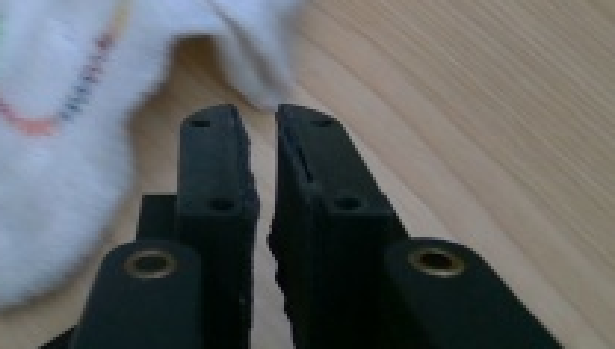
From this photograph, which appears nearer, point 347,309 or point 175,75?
point 347,309

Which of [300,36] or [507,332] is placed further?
[300,36]

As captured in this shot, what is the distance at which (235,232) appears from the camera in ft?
0.24

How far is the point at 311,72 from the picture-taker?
169mm

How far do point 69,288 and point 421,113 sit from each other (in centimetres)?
9.9

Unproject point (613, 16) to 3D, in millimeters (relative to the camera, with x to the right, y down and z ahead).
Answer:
(95, -50, 215)

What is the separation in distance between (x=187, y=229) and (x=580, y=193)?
13.6 cm

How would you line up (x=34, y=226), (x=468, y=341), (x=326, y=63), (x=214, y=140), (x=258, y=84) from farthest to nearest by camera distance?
1. (x=326, y=63)
2. (x=258, y=84)
3. (x=34, y=226)
4. (x=214, y=140)
5. (x=468, y=341)

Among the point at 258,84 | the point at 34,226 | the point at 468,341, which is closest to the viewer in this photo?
the point at 468,341

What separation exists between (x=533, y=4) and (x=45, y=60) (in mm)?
147

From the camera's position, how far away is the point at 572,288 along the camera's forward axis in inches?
6.56

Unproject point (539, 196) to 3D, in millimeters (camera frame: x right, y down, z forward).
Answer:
(58, 5, 175)

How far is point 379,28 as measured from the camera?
18.3 cm

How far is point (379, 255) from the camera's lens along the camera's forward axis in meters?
0.07

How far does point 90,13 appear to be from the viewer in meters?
0.13

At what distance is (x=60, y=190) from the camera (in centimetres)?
13.0

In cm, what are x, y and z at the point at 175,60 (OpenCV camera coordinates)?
(-3.3, -2.8, 15.7)

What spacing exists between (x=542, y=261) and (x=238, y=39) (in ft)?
0.30

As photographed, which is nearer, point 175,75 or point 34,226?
point 34,226

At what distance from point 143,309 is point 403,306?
0.081 feet

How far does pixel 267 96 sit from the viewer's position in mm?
151

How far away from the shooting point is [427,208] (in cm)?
16.3

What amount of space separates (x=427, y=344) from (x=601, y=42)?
17.6 centimetres
